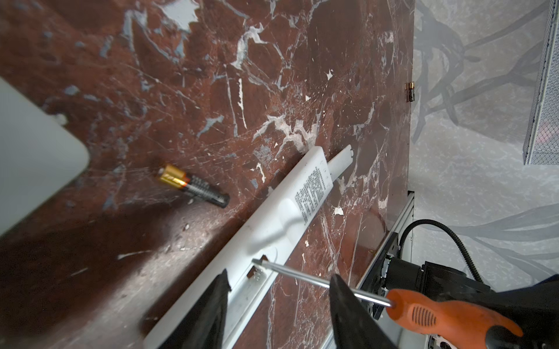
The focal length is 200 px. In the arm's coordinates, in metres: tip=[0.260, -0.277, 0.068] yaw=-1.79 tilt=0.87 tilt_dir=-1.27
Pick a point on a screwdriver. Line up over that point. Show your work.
Screwdriver: pixel (458, 320)
Where the gripper would land: (222, 253)
Gap right in the picture: about 0.102 m
Gap up in the picture: about -0.041 m
Picture right, in the arm's axes = (cos(yaw), sin(yaw)) = (cos(-1.79), sin(-1.79)) = (-0.217, -0.976)
Picture up, in the arm's axes = (-sin(yaw), cos(yaw)) = (0.976, -0.217)
Move = gap right * picture right + gap up * picture up = 0.102 * (-0.217, -0.976) + (-0.041) * (0.976, -0.217) = (-0.062, -0.091) m
Target = tip + move = (0.260, -0.277) + (-0.062, -0.091) = (0.198, -0.368) m
Distance to move = sqrt((-0.062)^2 + (-0.091)^2) = 0.110 m
Lined up before the move (within 0.02 m)? 0.110 >= 0.02, so no
